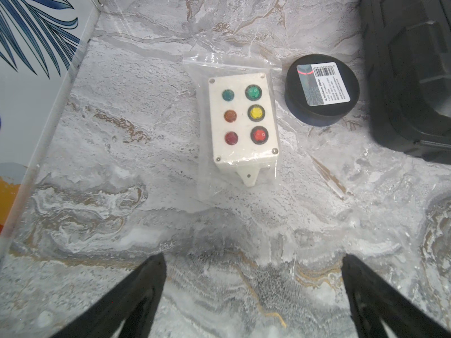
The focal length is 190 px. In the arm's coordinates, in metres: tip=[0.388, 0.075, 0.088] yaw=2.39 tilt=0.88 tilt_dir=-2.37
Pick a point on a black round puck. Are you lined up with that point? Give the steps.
Black round puck: at (322, 83)
Going straight down, the gripper lands at: (248, 258)
Error right in the image ≈ 0.081 m
Error up in the image ≈ 0.166 m
Image right, in the arm's axes = (cos(yaw), sin(yaw)) = (cos(2.39), sin(2.39)) = (-0.731, 0.683)
Image up, in the arm's axes = (-sin(yaw), cos(yaw)) = (-0.683, -0.731)
Move = error right × image right + error up × image up = 0.081 × (-0.731, 0.683) + 0.166 × (-0.683, -0.731) = (-0.173, -0.066) m
Target = tip + move = (0.388, 0.075) + (-0.173, -0.066) = (0.215, 0.009) m
Distance to move = √((-0.173)² + (-0.066)²) = 0.185 m
Lined up (within 0.02 m)? 0.185 ≥ 0.02, so no
